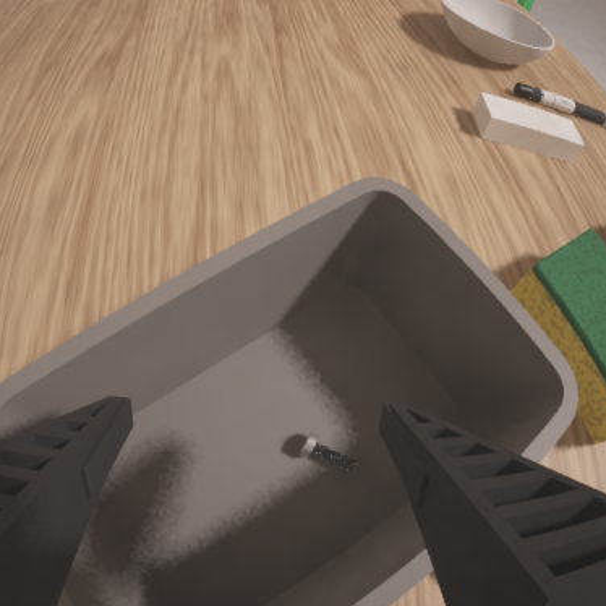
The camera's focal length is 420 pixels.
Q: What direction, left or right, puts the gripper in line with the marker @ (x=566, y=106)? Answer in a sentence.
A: With the gripper as reference, the marker @ (x=566, y=106) sits to the right.
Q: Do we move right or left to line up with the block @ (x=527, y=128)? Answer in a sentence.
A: To bring the tool in line with the block @ (x=527, y=128), nudge it right.
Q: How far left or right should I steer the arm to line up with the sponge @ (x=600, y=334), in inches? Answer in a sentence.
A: The off-center distance of the sponge @ (x=600, y=334) from the gripper centerline is 7.0 inches right.
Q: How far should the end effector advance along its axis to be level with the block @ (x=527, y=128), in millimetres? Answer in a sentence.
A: The axial distance from the jaws to the block @ (x=527, y=128) is 195 millimetres.
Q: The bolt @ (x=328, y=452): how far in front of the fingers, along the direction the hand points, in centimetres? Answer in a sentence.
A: Looking down the gripper's axis, the fingertips are behind the bolt @ (x=328, y=452) by 5.5 centimetres.
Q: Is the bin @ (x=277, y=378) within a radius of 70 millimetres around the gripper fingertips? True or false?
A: false
